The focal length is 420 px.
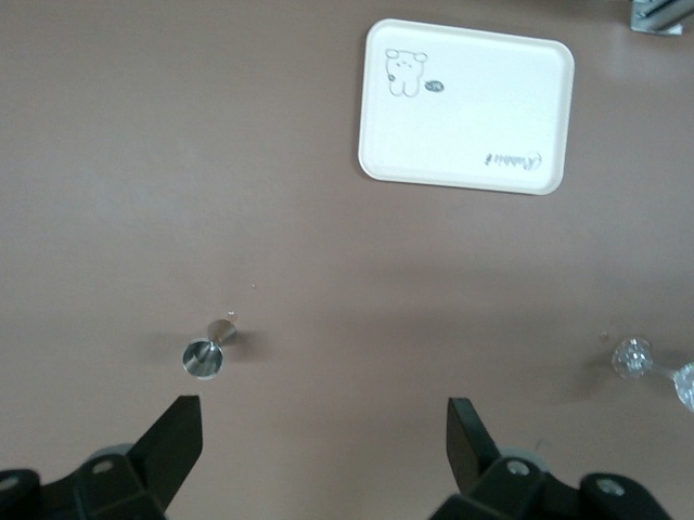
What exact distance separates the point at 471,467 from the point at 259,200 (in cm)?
52.0

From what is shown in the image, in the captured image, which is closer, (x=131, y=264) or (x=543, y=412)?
(x=131, y=264)

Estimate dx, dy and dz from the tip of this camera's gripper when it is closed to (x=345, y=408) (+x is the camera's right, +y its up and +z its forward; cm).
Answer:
(0.3, -15.5, 46.8)

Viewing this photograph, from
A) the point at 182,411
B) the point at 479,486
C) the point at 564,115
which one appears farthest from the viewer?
the point at 564,115

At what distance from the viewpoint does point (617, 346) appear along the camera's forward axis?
0.671 meters

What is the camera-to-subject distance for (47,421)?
0.589 meters

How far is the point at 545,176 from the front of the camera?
0.628m

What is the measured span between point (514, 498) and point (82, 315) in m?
0.637

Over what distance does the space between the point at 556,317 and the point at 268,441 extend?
48.2 cm

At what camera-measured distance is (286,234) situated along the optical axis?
0.600 m

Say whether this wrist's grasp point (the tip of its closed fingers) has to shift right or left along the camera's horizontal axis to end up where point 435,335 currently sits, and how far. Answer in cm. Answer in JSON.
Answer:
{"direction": "right", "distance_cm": 13.9}

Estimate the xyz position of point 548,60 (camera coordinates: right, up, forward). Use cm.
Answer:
(29.0, 30.1, 61.1)

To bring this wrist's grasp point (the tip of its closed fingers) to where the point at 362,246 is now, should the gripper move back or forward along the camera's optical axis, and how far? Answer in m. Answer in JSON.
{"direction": "forward", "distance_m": 0.448}

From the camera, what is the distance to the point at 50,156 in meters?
0.557

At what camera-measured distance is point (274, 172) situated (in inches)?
23.23

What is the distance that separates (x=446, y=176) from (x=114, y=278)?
492 mm

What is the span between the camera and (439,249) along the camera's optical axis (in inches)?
24.60

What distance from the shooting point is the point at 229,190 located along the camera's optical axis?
586mm

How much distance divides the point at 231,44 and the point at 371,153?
0.786 ft

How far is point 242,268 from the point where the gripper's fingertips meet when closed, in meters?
0.460

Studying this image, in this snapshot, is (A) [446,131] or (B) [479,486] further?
(A) [446,131]

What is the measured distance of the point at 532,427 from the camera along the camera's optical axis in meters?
0.668

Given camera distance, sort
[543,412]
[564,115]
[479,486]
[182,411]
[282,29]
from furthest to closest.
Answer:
[543,412] → [564,115] → [282,29] → [182,411] → [479,486]

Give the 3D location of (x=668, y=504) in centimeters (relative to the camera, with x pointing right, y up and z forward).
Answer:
(53.7, -40.5, 70.7)

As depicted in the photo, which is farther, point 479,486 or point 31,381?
point 31,381

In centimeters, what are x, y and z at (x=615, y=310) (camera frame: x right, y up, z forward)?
(42.3, -7.3, 66.5)

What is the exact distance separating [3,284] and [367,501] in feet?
1.997
